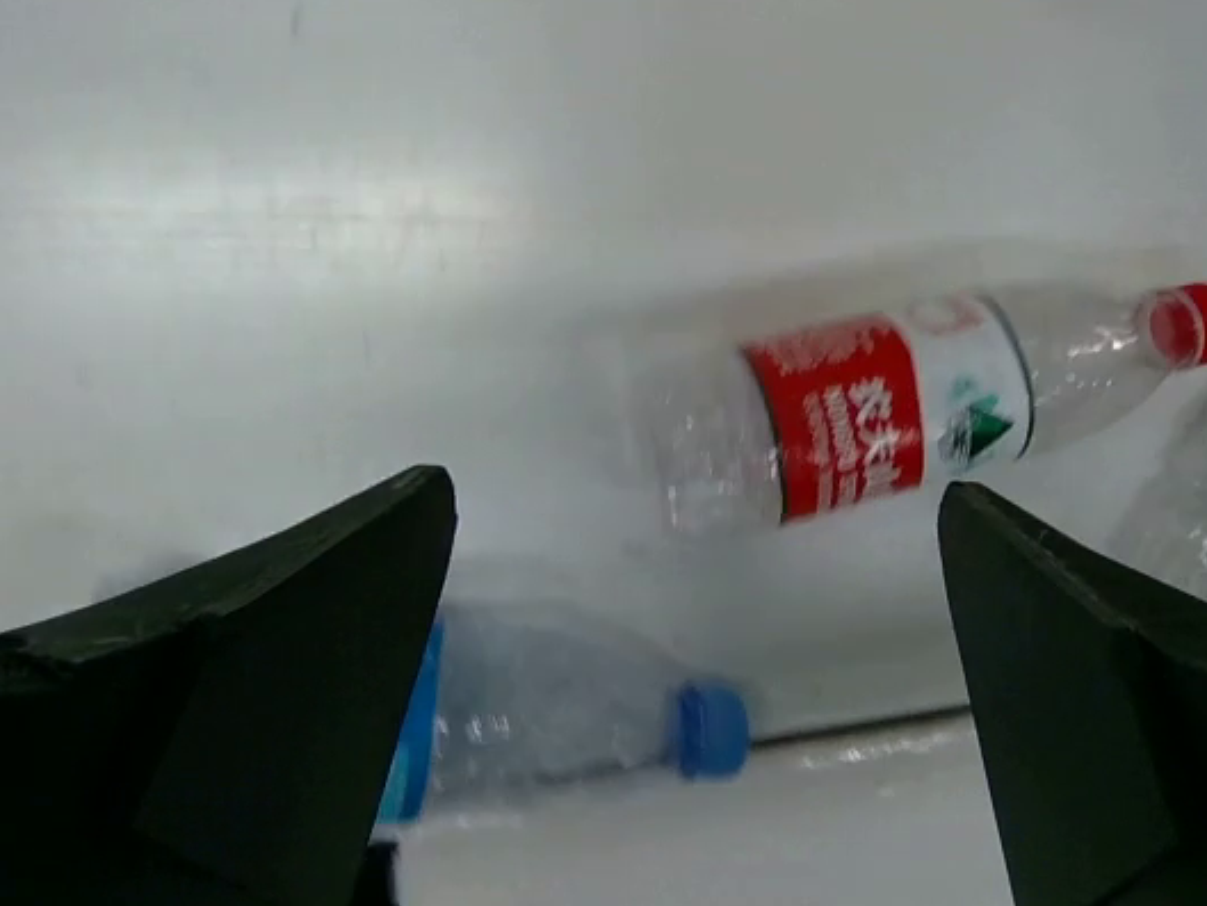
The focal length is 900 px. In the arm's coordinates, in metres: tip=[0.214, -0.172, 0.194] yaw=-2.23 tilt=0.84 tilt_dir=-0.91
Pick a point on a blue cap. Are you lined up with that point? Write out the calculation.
Blue cap: pixel (710, 749)
Going straight down, the gripper lands at: (579, 403)
Error right in the image ≈ 0.044 m
Error up in the image ≈ -0.123 m
Image right, in the arm's axes = (cos(yaw), sin(yaw)) = (cos(-2.23), sin(-2.23)) = (-0.612, -0.790)
Image up, in the arm's axes = (-sin(yaw), cos(yaw)) = (0.790, -0.612)
Move = error right × image right + error up × image up = 0.044 × (-0.612, -0.790) + (-0.123) × (0.790, -0.612) = (-0.124, 0.041) m
Target = tip + move = (0.214, -0.172) + (-0.124, 0.041) = (0.090, -0.131) m
Distance to move = √((-0.124)² + 0.041²) = 0.131 m
Lined up (within 0.02 m)? 0.131 ≥ 0.02, so no
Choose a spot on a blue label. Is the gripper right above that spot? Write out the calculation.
Blue label: pixel (404, 790)
Going straight down, the gripper lands at: (579, 403)
Error right in the image ≈ -0.058 m
Error up in the image ≈ -0.110 m
Image right, in the arm's axes = (cos(yaw), sin(yaw)) = (cos(-2.23), sin(-2.23)) = (-0.612, -0.790)
Image up, in the arm's axes = (-sin(yaw), cos(yaw)) = (0.790, -0.612)
Move = error right × image right + error up × image up = -0.058 × (-0.612, -0.790) + (-0.110) × (0.790, -0.612) = (-0.051, 0.113) m
Target = tip + move = (0.214, -0.172) + (-0.051, 0.113) = (0.163, -0.059) m
Distance to move = √((-0.051)² + 0.113²) = 0.124 m
Lined up (within 0.02 m)? 0.124 ≥ 0.02, so no
